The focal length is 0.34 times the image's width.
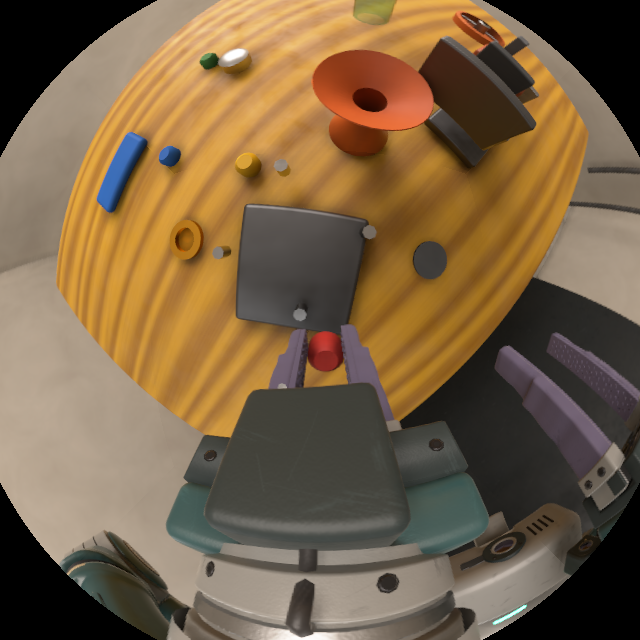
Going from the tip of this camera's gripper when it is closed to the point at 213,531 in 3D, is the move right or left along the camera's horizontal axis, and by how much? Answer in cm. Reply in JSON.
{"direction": "left", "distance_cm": 2.8}

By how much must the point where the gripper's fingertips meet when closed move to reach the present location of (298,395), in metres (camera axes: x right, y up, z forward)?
(-0.008, -0.004, -0.122)

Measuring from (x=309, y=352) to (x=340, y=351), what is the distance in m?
0.023

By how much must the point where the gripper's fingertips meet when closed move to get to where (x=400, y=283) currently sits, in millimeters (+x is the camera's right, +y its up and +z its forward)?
(96, 58, 83)

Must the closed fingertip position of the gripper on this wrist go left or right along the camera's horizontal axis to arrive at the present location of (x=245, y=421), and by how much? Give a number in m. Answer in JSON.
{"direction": "left", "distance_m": 0.019}

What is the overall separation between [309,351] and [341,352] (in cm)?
2.4

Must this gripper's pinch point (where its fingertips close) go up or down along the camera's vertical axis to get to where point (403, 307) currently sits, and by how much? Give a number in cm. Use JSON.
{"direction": "up", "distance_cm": 2.9}

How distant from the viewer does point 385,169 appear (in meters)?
0.201

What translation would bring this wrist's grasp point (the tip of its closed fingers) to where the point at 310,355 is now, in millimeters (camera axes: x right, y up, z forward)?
(-10, -13, -9)

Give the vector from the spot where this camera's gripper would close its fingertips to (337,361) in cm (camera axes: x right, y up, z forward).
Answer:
(1.0, -1.7, -1.2)

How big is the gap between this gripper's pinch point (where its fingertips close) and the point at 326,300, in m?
0.082

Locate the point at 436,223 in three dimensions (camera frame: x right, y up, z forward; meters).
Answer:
(0.143, 0.119, 0.221)

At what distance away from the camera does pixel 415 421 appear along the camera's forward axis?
3.573ft

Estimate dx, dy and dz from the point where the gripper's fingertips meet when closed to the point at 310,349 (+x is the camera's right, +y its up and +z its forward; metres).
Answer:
(-0.010, -0.009, -0.009)

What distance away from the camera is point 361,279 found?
0.251m

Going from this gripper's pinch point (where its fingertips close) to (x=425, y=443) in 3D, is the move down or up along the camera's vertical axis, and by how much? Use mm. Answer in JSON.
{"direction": "down", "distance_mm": 22}

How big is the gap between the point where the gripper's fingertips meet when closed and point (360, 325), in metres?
0.115

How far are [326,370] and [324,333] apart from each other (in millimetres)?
29

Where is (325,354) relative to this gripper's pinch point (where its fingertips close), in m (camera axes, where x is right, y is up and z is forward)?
(0.001, -0.012, -0.014)

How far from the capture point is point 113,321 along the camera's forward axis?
278 mm
